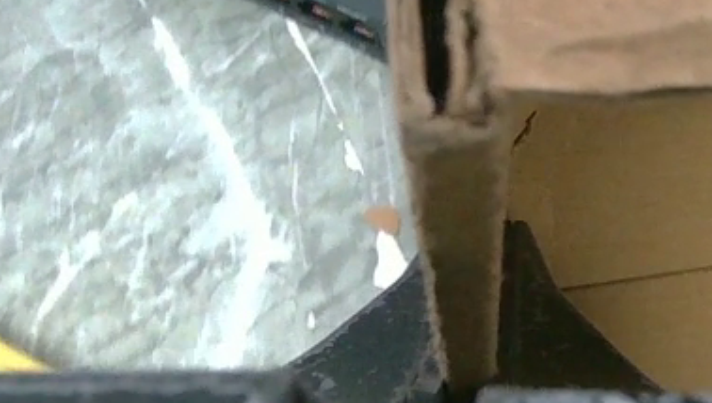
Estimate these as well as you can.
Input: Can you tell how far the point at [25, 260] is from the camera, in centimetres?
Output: Roughly 26 cm from the viewpoint.
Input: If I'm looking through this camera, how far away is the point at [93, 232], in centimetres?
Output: Roughly 26 cm.
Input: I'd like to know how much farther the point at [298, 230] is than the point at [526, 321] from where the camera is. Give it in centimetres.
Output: Something like 15 cm.
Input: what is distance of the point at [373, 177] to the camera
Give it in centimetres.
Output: It's about 25 cm away.
